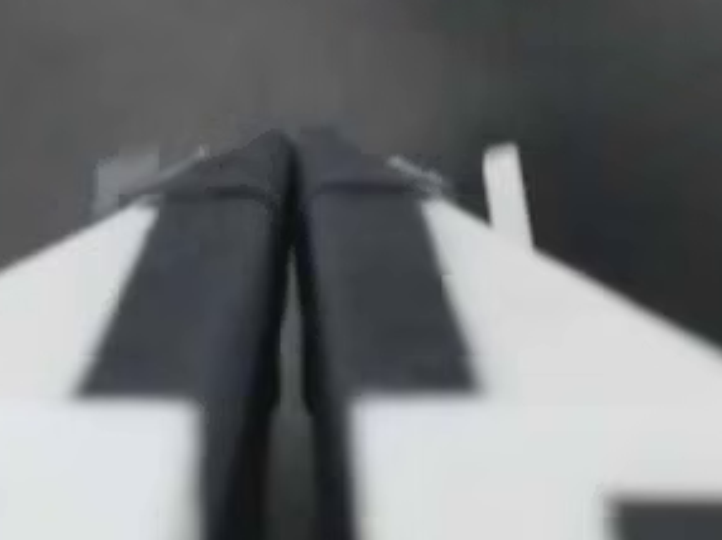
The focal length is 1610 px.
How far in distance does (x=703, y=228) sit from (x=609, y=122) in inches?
1.77

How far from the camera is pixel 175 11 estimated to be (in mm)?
502

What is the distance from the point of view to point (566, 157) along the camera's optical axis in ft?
1.402

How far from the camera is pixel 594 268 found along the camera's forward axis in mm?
402

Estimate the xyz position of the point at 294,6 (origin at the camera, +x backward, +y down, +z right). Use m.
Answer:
(-0.492, -0.081, -0.020)

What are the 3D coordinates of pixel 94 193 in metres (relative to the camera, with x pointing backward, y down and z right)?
(-0.452, -0.022, -0.075)

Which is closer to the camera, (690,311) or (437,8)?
(690,311)

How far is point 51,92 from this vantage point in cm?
48.8

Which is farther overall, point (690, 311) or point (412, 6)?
point (412, 6)

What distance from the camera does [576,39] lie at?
1.499 feet

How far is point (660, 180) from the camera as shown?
0.416 meters

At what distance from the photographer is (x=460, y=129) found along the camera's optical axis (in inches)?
17.42

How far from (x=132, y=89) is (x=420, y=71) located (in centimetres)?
8.8

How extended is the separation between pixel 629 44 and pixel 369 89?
0.074 meters

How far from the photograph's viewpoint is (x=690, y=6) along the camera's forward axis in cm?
45.6

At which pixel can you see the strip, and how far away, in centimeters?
[501, 182], 42.3 centimeters

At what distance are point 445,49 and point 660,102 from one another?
0.217 ft
